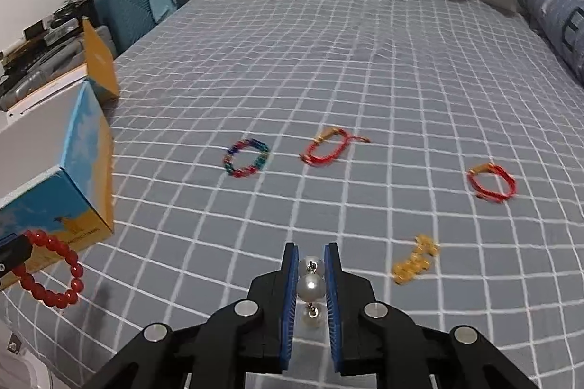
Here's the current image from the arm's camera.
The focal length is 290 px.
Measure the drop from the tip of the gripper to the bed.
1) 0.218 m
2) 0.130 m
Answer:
2
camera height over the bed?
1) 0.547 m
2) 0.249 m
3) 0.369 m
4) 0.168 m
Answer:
2
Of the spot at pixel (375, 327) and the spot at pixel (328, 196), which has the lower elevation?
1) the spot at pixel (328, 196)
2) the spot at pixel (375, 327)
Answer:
1
